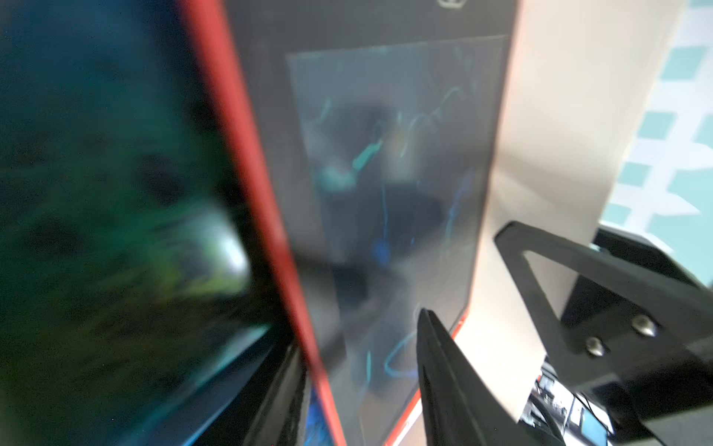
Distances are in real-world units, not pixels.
**Find the distance between point 356,396 and point 222,352.**
74 mm.

**Depth of point 442,407 from the viewer?**
63 mm.

**How far away from the viewer does point 222,352 sit?**
75 mm.

**What's the depth to point 234,388?**
81 mm.

**what is distance of point 356,396 to the camera**
121 mm.

